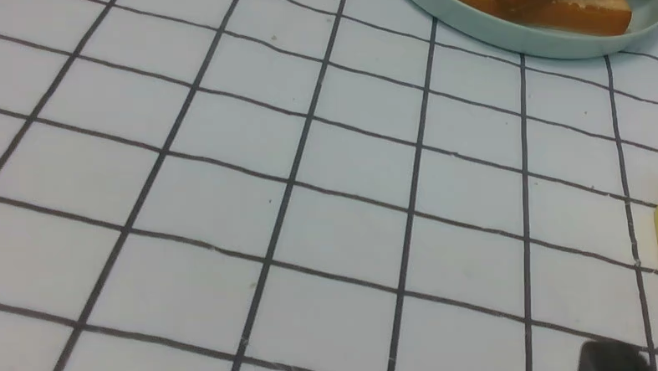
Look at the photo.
Q: Camera distance of pixel (576, 7)?
A: 396mm
Q: Please give distance of pixel (192, 347) from pixel (605, 19).
A: 290mm
Q: depth from camera for pixel (504, 354)
A: 250mm
Q: Pixel (456, 227) is how far from the camera?
A: 288mm
Q: Estimate depth: pixel (605, 19).
A: 401mm
